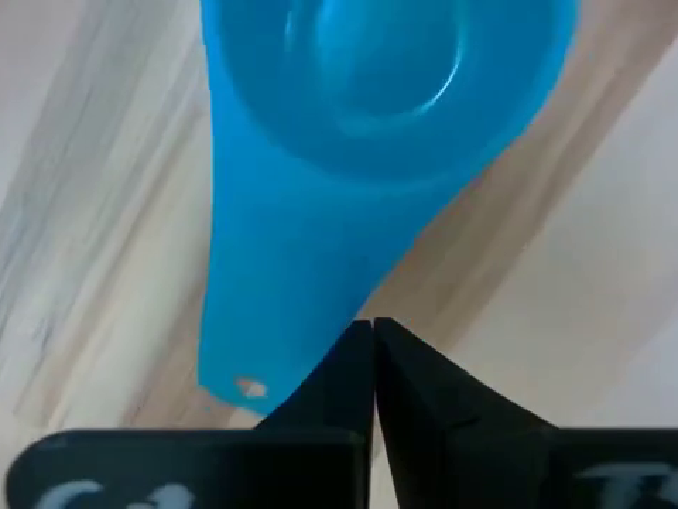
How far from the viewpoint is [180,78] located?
4.74 inches

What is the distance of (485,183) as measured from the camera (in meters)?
0.122

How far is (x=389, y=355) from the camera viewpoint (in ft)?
0.277

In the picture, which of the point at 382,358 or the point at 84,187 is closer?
the point at 382,358

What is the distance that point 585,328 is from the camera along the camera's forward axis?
129 millimetres

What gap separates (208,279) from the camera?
13.1 cm

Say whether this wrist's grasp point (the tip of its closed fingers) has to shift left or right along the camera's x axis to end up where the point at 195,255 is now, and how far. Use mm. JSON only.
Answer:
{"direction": "left", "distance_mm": 48}

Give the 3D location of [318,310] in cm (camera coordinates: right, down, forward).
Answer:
(-0.6, 1.6, 13.0)

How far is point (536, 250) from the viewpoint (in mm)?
125

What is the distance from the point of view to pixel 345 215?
0.403 ft

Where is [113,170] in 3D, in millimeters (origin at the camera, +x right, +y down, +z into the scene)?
(-63, -23, 126)

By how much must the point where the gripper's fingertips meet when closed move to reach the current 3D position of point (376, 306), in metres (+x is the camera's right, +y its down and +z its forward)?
(0.003, -0.006, 0.020)

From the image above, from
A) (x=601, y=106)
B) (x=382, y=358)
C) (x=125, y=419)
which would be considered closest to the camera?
(x=382, y=358)

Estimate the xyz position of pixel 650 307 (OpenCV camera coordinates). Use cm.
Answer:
(8.5, 1.5, 12.6)

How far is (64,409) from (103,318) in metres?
0.035

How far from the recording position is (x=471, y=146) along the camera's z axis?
118 mm

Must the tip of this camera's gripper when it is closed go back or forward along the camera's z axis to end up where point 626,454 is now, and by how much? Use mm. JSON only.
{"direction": "back", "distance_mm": 74}

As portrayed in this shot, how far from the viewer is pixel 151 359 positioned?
137 millimetres

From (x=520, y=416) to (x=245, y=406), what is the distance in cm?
9.7

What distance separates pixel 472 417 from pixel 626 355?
94 mm

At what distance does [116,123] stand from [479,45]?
0.097 metres

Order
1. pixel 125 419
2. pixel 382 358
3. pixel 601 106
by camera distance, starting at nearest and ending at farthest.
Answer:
pixel 382 358 < pixel 601 106 < pixel 125 419

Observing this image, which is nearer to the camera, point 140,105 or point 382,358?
point 382,358

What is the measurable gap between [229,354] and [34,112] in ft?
0.285

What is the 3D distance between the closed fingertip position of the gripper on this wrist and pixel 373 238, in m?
0.029

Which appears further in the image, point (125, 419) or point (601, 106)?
point (125, 419)

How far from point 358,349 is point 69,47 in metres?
0.110
